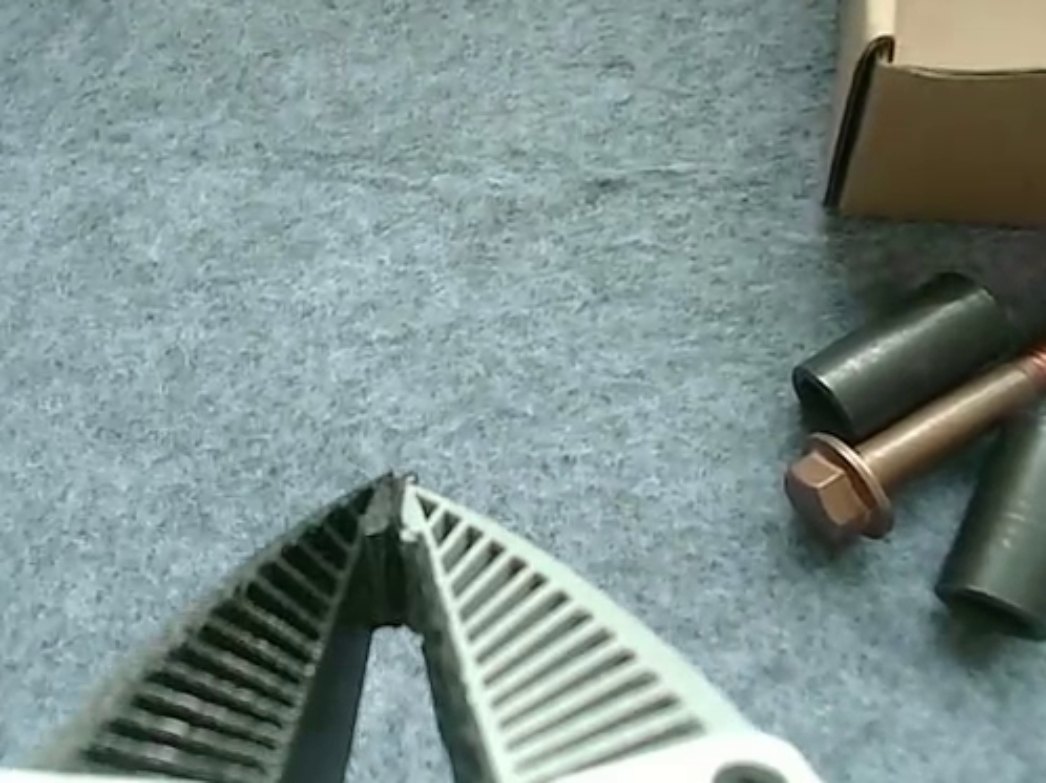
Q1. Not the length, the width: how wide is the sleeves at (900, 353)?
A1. It measures about 0.017 m.

